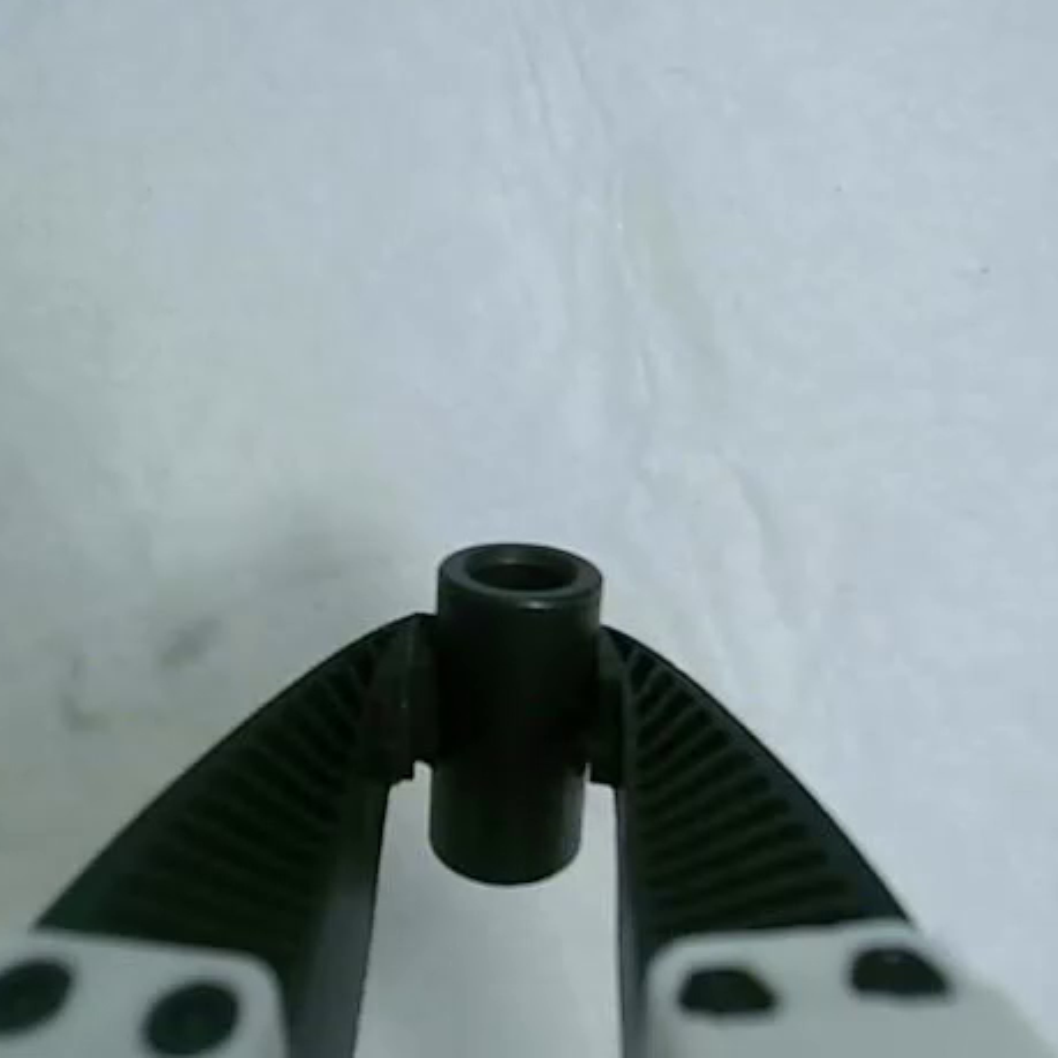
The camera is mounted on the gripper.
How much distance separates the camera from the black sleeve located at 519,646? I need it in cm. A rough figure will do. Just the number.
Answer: 12
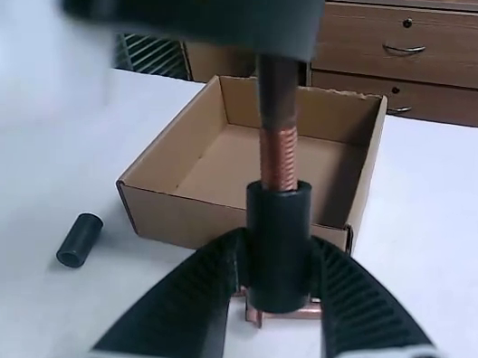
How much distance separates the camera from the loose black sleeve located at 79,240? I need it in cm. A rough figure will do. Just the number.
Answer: 27
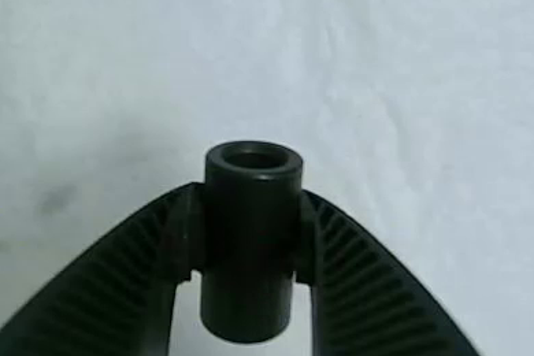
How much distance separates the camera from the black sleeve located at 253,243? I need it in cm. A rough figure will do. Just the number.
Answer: 13
